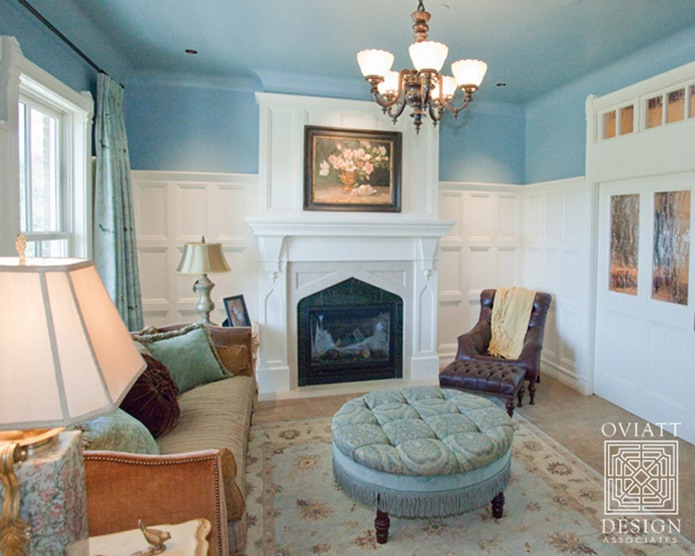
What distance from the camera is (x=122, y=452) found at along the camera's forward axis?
5.34 ft

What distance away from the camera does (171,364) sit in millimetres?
2805

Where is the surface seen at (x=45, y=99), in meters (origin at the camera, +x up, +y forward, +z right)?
(1.06, 2.83, -1.79)

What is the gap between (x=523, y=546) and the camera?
86.8 inches

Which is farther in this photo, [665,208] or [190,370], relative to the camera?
[665,208]

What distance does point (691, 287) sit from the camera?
3.25 metres

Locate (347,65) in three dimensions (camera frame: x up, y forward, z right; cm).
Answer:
(173, 388, 0)

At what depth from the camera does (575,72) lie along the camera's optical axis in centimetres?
401

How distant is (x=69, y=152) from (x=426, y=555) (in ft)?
10.6

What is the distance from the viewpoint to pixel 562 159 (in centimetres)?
451

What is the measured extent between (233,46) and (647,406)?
4.15m

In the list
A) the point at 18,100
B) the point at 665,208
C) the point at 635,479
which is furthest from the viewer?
the point at 665,208

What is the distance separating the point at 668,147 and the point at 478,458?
8.71 feet

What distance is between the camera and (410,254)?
14.8 feet

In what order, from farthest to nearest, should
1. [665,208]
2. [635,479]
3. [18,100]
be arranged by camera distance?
1. [665,208]
2. [635,479]
3. [18,100]

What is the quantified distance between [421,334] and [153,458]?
330cm

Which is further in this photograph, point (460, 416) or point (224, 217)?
point (224, 217)

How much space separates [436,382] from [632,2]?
327 centimetres

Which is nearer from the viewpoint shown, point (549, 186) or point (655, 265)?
point (655, 265)

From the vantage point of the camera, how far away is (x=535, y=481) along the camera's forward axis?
2758 mm

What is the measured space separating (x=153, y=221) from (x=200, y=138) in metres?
0.86

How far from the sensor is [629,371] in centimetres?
383

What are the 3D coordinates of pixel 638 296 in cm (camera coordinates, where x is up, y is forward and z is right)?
(-14, 373, 228)
